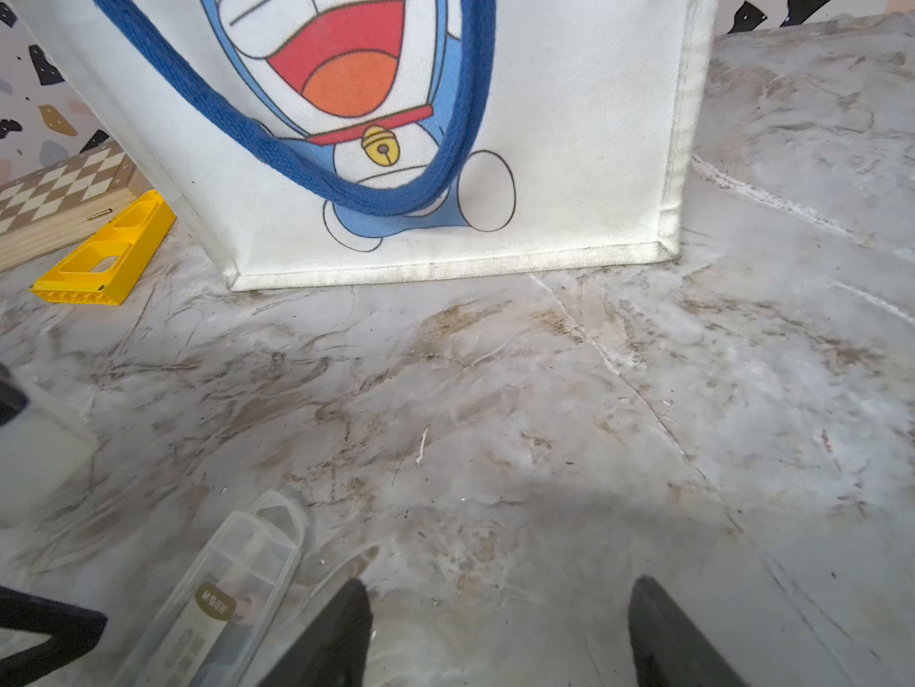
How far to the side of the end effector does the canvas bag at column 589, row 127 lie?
0.040 m to the right.
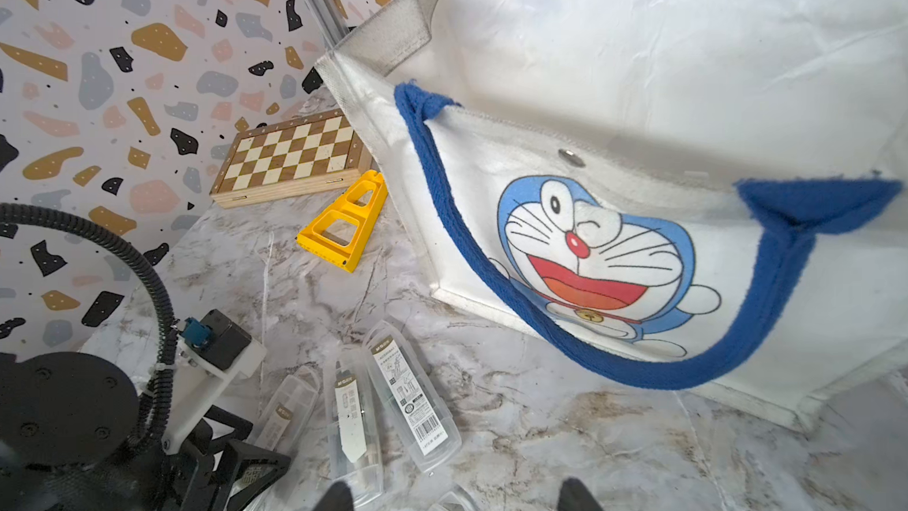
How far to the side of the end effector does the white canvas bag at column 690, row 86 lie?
0.165 m to the right.
